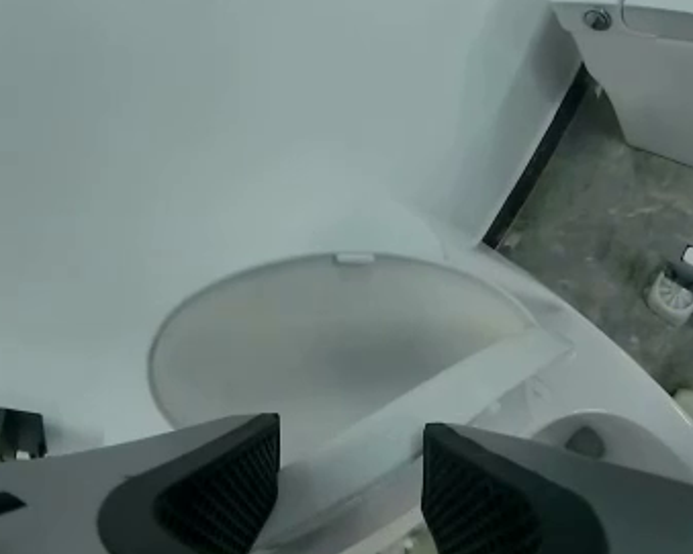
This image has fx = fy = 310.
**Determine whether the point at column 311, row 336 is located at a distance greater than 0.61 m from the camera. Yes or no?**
no

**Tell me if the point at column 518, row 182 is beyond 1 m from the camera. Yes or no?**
no

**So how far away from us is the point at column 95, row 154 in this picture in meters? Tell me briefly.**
Roughly 0.33 m.

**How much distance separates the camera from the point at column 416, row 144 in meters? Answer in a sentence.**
It's 0.56 m away.

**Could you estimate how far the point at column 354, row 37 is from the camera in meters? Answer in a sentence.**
I'd estimate 0.40 m.

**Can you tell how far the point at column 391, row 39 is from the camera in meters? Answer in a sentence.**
It's about 0.43 m away.

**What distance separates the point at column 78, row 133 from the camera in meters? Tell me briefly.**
0.31 m.

